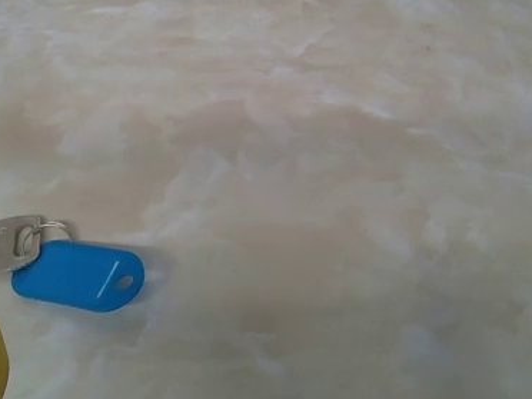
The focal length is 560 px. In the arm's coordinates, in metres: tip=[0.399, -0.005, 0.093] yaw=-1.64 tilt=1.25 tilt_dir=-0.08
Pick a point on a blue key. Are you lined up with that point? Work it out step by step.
Blue key: pixel (79, 276)
Where the gripper would land if lowered straight down: below the picture
Error right in the picture ≈ -0.065 m
Error up in the picture ≈ 0.056 m
Picture right, in the arm's axes = (cos(yaw), sin(yaw)) = (cos(-1.64), sin(-1.64)) = (-0.069, -0.998)
Picture up, in the arm's axes = (-sin(yaw), cos(yaw)) = (0.998, -0.069)
Move = error right × picture right + error up × picture up = -0.065 × (-0.069, -0.998) + 0.056 × (0.998, -0.069) = (0.060, 0.061) m
Target = tip + move = (0.399, -0.005) + (0.060, 0.061) = (0.459, 0.056) m
Distance to move = √(0.060² + 0.061²) = 0.086 m
Lined up (within 0.02 m)? 0.086 ≥ 0.02, so no
